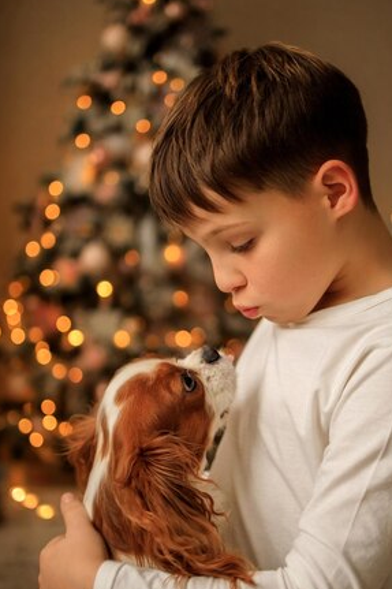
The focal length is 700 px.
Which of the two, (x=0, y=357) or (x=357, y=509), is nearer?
(x=357, y=509)

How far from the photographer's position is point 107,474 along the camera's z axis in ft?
3.06

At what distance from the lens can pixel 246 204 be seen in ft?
2.75

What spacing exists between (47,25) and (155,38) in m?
0.72

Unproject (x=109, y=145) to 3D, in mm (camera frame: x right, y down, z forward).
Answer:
(-329, -569, 2708)

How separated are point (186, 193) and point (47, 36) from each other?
261cm

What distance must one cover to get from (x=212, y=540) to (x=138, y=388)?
0.24 meters

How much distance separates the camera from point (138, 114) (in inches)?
105

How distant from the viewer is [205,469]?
3.26 feet

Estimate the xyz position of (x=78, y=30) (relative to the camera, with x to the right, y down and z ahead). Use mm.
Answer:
(-521, -1170, 3172)

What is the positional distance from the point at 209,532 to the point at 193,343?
76.7 inches

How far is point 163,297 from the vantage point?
2.71 meters

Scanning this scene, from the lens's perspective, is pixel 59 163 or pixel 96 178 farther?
pixel 59 163

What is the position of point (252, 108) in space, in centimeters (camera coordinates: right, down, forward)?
(7, -22, 82)

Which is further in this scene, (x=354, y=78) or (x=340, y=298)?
(x=354, y=78)

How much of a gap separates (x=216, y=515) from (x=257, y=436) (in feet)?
0.39

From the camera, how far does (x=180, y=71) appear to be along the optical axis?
265cm

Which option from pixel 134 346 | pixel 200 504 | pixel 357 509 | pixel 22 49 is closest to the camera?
pixel 357 509

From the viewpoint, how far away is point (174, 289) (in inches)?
108

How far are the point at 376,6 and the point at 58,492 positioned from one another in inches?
90.8

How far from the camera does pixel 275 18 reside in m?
3.16

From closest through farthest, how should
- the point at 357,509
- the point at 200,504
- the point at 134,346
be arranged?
the point at 357,509 < the point at 200,504 < the point at 134,346

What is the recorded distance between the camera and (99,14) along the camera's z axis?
124 inches
